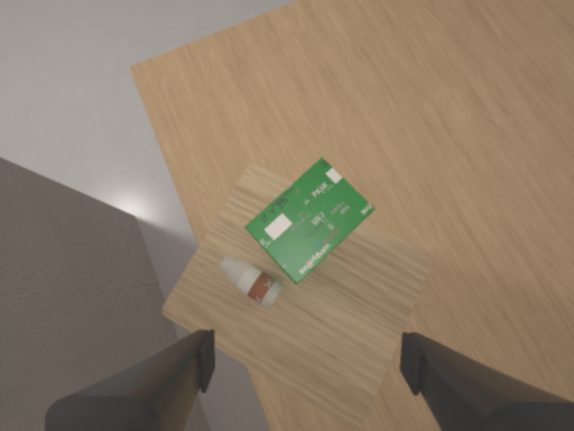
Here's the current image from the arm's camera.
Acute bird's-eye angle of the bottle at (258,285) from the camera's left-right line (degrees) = 33
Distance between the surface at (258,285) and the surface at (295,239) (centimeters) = 21
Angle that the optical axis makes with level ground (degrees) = 77
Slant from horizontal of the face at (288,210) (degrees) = 0
